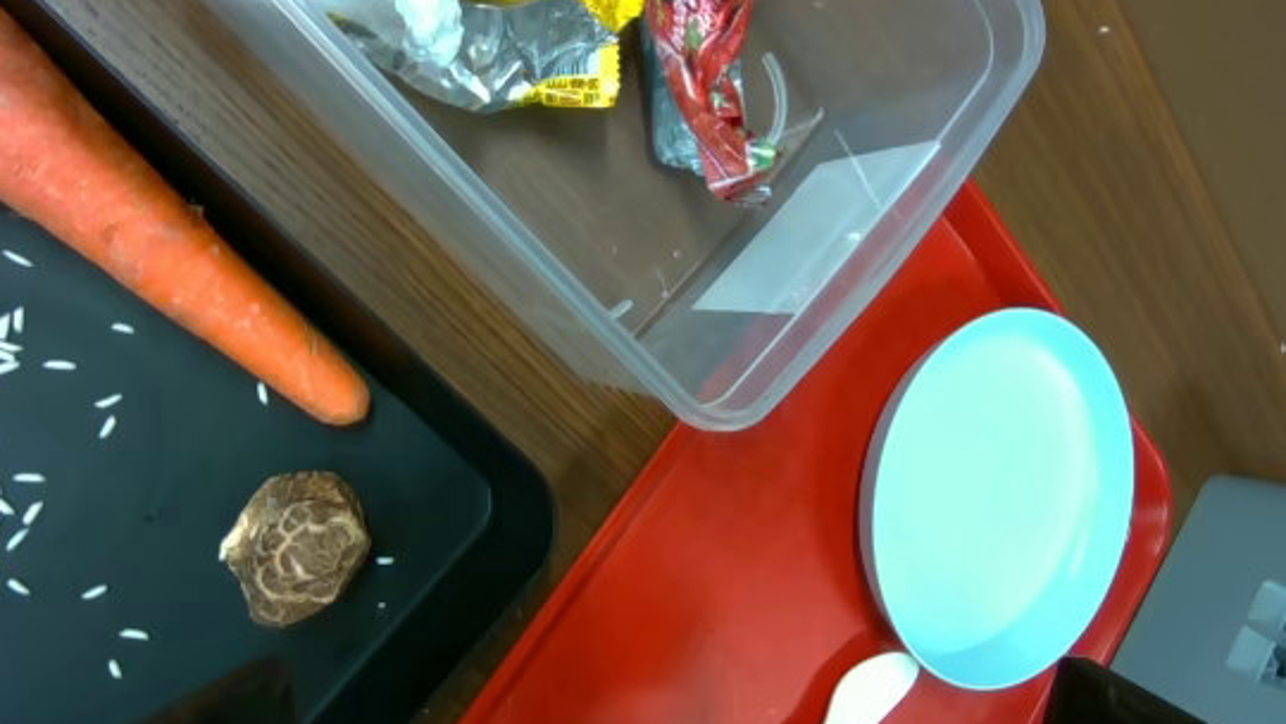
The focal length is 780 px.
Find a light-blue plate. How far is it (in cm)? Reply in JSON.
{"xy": [1001, 472], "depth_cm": 39.4}
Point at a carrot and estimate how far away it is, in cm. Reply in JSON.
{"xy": [13, 132], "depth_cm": 17.8}
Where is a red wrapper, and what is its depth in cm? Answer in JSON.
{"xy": [689, 32], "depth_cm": 28.0}
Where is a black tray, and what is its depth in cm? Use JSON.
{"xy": [165, 479], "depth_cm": 22.6}
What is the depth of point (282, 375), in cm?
22.4
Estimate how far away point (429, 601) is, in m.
0.263
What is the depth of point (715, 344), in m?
0.240
